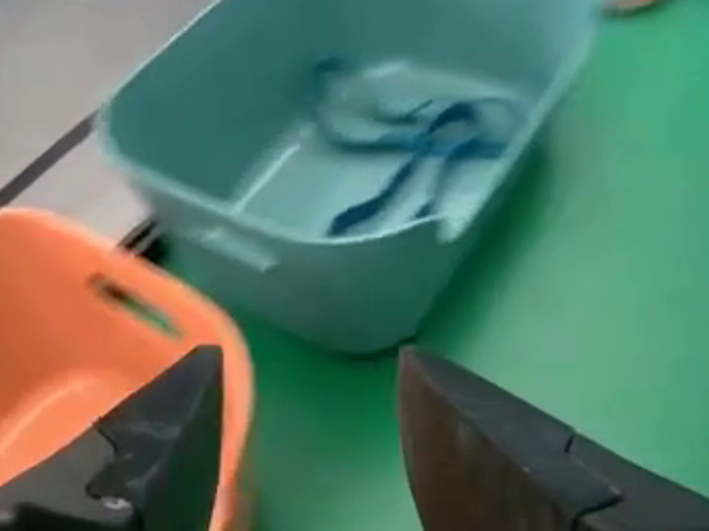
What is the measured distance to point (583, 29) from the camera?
397mm

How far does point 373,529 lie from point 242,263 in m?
0.136

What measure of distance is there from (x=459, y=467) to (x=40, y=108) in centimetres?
213.3

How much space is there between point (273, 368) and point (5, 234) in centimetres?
15.6

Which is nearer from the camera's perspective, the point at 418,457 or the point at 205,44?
the point at 418,457

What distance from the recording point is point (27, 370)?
0.340 metres

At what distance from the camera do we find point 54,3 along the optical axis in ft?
7.583

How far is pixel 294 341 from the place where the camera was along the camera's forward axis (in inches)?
14.70

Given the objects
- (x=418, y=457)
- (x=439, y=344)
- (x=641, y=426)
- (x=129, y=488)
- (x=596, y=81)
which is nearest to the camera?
(x=129, y=488)

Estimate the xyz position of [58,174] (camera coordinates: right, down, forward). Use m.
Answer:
(-0.801, -0.248, 1.714)

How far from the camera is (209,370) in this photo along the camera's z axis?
0.092 meters

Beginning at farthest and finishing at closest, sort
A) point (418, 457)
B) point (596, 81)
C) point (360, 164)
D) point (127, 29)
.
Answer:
point (127, 29) > point (596, 81) > point (360, 164) > point (418, 457)

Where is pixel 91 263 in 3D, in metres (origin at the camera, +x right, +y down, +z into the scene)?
(-0.115, -0.001, 0.280)

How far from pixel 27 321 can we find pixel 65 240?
71 millimetres

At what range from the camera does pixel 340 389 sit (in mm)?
354

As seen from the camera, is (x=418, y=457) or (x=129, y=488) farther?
(x=418, y=457)

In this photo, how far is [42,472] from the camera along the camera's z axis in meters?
0.061

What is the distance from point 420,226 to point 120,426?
8.12 inches

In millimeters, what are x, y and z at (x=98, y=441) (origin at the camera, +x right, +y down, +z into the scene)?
(-27, 19, 68)

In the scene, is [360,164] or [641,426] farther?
[360,164]

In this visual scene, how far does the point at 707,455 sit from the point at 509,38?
27.5 cm

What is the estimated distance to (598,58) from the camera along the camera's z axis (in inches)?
20.27

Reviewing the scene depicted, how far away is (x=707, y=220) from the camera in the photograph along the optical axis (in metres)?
0.413
